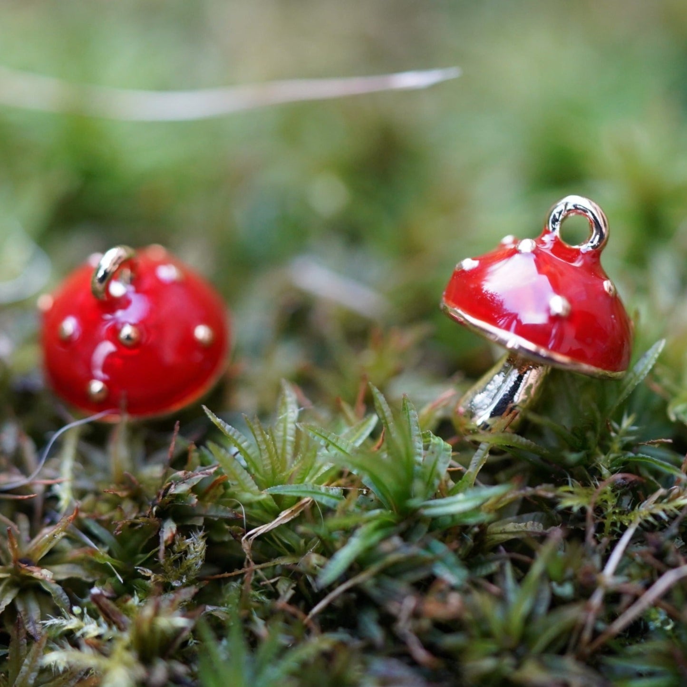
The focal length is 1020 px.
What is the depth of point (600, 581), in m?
0.056
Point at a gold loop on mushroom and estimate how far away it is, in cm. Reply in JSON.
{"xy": [585, 212], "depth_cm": 6.5}
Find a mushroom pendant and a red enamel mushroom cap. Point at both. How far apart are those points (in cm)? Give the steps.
Mushroom pendant: at (540, 315), depth ≈ 6.0 cm
Red enamel mushroom cap: at (134, 334), depth ≈ 6.8 cm
Offset in the image plane ≈ 2.6 cm
Depth offset = 6.8 − 6.0 = 0.8 cm
Total distance = √(offset in the image plane² + depth offset²) = √(2.6² + 0.8²) = 2.7 cm
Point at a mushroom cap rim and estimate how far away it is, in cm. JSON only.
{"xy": [526, 345], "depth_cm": 6.0}
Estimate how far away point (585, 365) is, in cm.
6.0
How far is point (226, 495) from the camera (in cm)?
6.4
